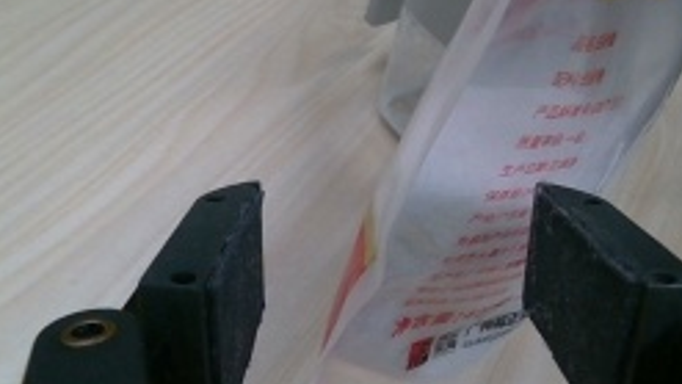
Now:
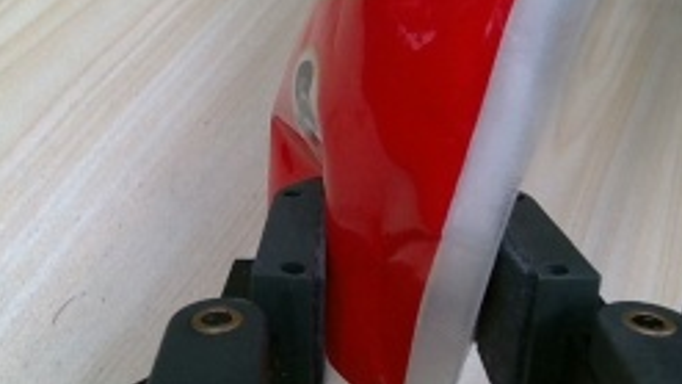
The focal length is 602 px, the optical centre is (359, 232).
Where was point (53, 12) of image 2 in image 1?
[144, 181]
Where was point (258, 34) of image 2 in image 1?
[305, 197]
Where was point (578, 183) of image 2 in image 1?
hidden
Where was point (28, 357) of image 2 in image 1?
out of view
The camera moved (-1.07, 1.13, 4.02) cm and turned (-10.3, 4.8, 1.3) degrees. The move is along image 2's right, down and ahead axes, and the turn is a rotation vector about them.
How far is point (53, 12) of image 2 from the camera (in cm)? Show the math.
Match in image 1: (144, 181)
Lens distortion: small
With the camera's turn undone = (144, 181) rotated by (10.3, -4.8, -1.3) degrees = (75, 71)
Shift in y = 71 - 12 = 59 px
Pixels from centre = 71 - 232 = -161 px
Depth = (focal length × move down - pixels from centre × move ahead) / shift = (602 × 1.13 - (-161) × 4.02) / 59 = (680.26 - (-647.22)) / 59 = 1327.48 / 59 = 22.5 cm
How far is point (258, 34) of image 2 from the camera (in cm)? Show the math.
Match in image 1: (305, 197)
Lens distortion: small
With the camera's turn undone = (305, 197) rotated by (10.3, -4.8, -1.3) degrees = (249, 87)
Shift in y = 87 - 34 = 53 px
Pixels from centre = 87 - 232 = -145 px
Depth = (focal length × move down - pixels from centre × move ahead) / shift = (602 × 1.13 - (-145) × 4.02) / 53 = (680.26 - (-582.9)) / 53 = 1263.16 / 53 = 23.8 cm
